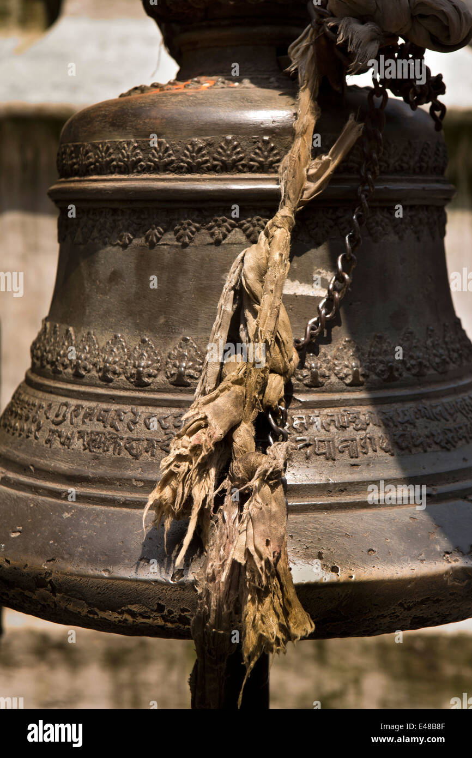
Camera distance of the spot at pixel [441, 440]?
107.6 cm

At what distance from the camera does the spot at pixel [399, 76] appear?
105.4 cm

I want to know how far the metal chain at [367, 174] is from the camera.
104.7 cm

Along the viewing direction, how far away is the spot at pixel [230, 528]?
96.3 cm

